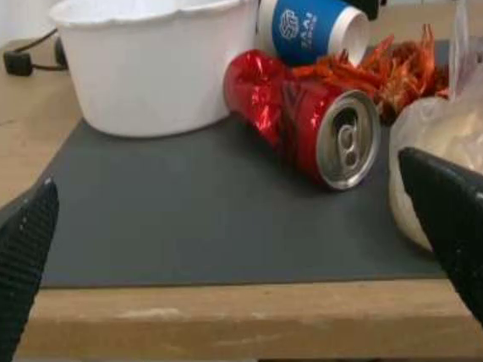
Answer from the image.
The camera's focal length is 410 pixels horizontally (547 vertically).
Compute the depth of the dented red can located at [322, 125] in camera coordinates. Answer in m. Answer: 0.268
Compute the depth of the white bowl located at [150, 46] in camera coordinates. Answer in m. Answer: 0.346
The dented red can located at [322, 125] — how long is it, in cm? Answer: 13.1
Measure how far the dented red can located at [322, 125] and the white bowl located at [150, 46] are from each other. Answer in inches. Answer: 6.0
